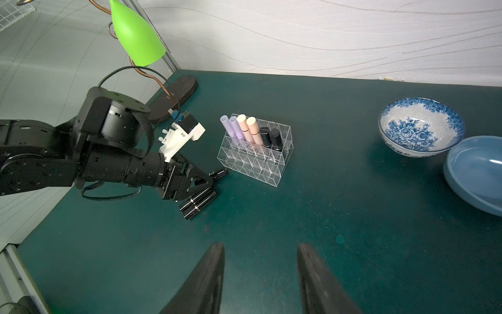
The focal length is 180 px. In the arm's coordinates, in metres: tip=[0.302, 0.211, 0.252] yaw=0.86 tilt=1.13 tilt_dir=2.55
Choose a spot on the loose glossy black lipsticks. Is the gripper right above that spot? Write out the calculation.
Loose glossy black lipsticks: at (198, 202)
Where the gripper would land: (294, 282)
Gap right in the image ≈ -0.189 m
Gap up in the image ≈ 0.133 m
Image right, in the arm's axes = (cos(yaw), sin(yaw)) = (cos(0.86), sin(0.86)) = (0.652, 0.758)
Image up, in the arm's axes = (-sin(yaw), cos(yaw)) = (-0.758, 0.652)
Move = gap right × image right + gap up × image up = -0.189 × (0.652, 0.758) + 0.133 × (-0.758, 0.652) = (-0.224, -0.057) m
Target = tip + move = (0.302, 0.211) + (-0.224, -0.057) = (0.078, 0.154) m
Distance to move = √((-0.224)² + (-0.057)²) = 0.231 m
Lined up (within 0.02 m)? 0.231 ≥ 0.02, so no
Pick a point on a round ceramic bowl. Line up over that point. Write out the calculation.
Round ceramic bowl: at (420, 128)
Where the gripper would land: (294, 282)
Gap right in the image ≈ 0.263 m
Gap up in the image ≈ 0.220 m
Image right, in the arm's axes = (cos(yaw), sin(yaw)) = (cos(0.86), sin(0.86)) = (0.652, 0.758)
Image up, in the arm's axes = (-sin(yaw), cos(yaw)) = (-0.758, 0.652)
Move = gap right × image right + gap up × image up = 0.263 × (0.652, 0.758) + 0.220 × (-0.758, 0.652) = (0.005, 0.343) m
Target = tip + move = (0.302, 0.211) + (0.005, 0.343) = (0.307, 0.554) m
Distance to move = √(0.005² + 0.343²) = 0.343 m
Lined up before the move (within 0.02 m)? 0.343 ≥ 0.02, so no
